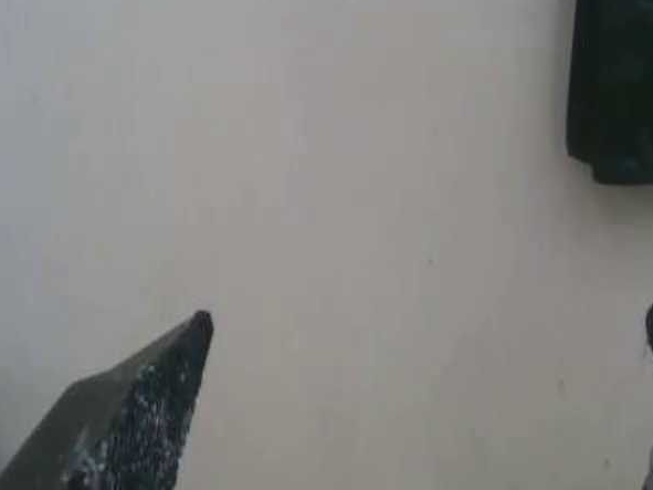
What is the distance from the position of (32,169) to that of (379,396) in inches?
14.78

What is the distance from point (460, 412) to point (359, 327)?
0.126 m

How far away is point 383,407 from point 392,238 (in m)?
0.143

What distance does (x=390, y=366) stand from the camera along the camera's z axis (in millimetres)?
545

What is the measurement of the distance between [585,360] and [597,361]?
12 mm

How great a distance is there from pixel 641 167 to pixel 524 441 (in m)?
0.241

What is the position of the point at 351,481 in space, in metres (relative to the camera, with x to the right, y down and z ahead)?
(0.029, 0.198, 0.594)

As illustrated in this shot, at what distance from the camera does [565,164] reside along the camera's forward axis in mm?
458

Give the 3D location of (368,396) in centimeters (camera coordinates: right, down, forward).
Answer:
(4.5, 11.9, 55.9)

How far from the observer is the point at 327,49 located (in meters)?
0.464

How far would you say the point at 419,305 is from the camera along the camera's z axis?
52.0 cm

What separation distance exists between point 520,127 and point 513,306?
0.430 feet

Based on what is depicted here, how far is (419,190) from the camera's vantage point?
488 mm

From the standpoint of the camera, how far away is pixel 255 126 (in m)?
0.497

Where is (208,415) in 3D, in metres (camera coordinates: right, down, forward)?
(-0.126, 0.139, 0.596)

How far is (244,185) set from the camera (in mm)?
514

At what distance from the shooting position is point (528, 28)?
431 millimetres

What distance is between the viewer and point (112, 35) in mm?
496
